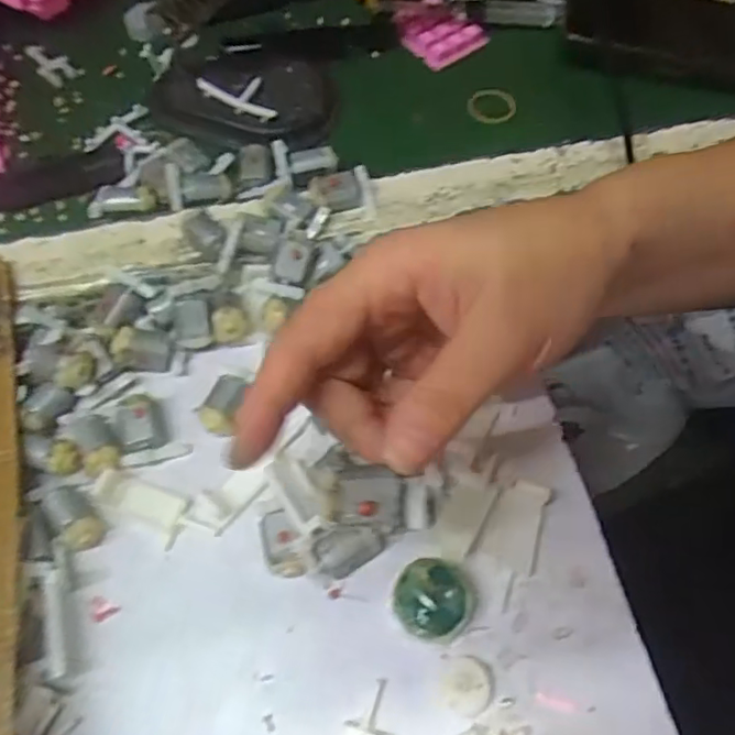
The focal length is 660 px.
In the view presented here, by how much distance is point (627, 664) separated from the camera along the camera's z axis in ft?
0.919

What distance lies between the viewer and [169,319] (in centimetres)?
34.9

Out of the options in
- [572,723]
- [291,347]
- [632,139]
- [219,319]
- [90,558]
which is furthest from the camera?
[632,139]

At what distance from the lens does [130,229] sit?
0.373 m

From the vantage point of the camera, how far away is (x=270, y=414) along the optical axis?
20.5 cm

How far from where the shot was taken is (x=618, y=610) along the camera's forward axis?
11.45 inches

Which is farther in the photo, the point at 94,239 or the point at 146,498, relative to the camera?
the point at 94,239

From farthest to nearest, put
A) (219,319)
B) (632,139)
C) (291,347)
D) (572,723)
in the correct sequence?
1. (632,139)
2. (219,319)
3. (572,723)
4. (291,347)

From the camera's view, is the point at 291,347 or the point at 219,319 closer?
the point at 291,347

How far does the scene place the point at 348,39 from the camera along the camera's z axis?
456 millimetres

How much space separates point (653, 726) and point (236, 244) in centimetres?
29.3

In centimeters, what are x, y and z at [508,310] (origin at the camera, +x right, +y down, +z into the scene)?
(4.4, -1.8, 20.7)

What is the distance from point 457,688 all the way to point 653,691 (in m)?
0.082

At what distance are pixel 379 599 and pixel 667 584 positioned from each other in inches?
8.34

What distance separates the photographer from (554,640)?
28.6 centimetres

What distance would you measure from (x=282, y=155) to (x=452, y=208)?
108 mm

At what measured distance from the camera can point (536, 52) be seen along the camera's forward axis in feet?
1.543

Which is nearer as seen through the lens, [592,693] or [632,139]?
[592,693]

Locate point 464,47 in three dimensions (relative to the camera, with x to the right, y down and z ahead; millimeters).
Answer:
(68, -222, 460)

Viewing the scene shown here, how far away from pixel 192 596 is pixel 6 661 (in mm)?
74

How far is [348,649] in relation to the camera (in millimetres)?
285

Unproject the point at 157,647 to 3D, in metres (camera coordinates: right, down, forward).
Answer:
(-0.091, 0.121, 0.286)

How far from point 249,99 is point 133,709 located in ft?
1.131
